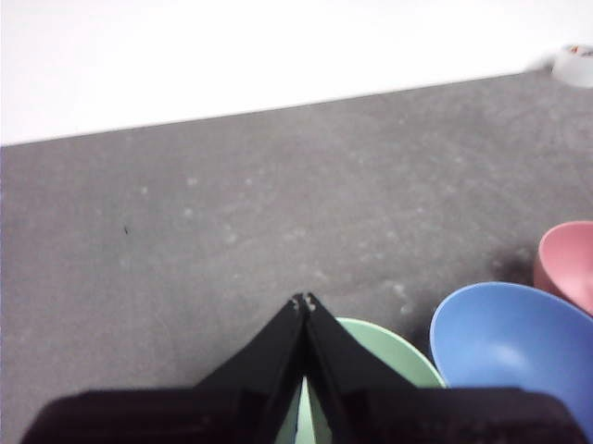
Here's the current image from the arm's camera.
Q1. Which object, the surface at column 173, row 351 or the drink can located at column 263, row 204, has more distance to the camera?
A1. I don't see the drink can anywhere in the frame.

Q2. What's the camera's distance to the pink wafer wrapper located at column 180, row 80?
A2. I can't find the pink wafer wrapper in this picture.

Q3. Which is farther away in this picture, the red bowl located at column 570, row 264 or the surface at column 524, row 31?
A3. the surface at column 524, row 31

